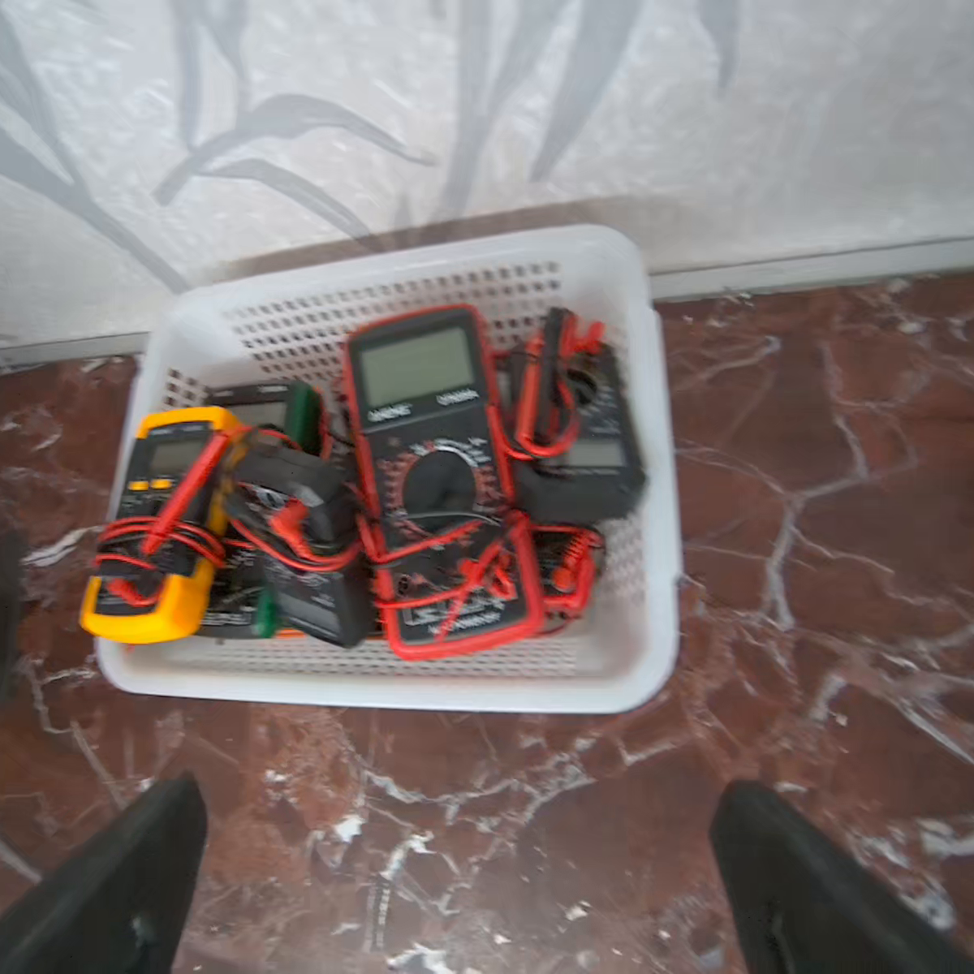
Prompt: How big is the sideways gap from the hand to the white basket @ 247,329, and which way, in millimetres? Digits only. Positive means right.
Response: -163

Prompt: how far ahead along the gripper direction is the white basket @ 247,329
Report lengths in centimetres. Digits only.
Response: 36.5

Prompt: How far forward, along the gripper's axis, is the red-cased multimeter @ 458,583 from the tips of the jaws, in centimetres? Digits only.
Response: 17.4

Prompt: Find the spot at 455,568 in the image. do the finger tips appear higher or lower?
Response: lower

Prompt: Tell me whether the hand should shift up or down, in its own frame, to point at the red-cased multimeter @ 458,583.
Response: down

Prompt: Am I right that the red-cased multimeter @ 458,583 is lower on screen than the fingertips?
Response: no

